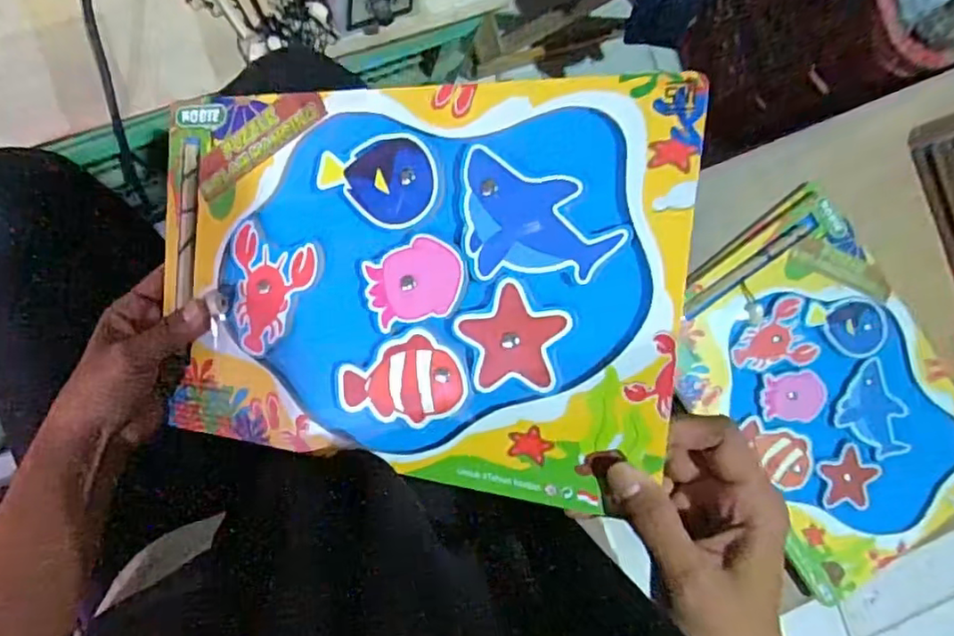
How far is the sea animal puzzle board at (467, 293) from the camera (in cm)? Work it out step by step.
Opposite edges: (163, 293), (683, 293)
Actual size ≈ 28.4 cm
Apparent size = 683 - 163 = 520 px
Focal length ≈ 620 px
Distance from the camera = focal length · actual size / apparent size = 620 · 28.4 / 520 = 33.9 cm
